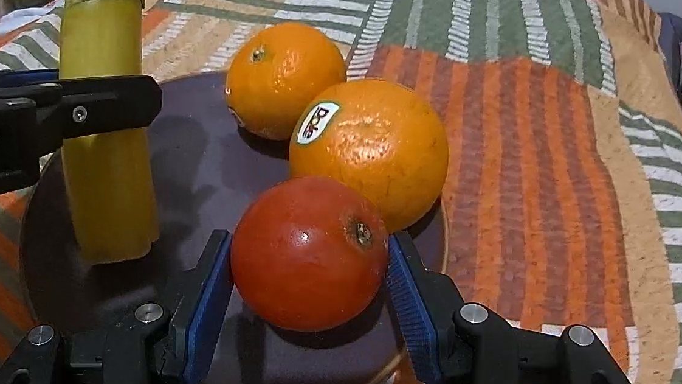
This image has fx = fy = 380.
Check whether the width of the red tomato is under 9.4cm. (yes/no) Yes.
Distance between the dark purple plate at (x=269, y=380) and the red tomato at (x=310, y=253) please 5.8cm.
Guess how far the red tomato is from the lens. 9.4cm.
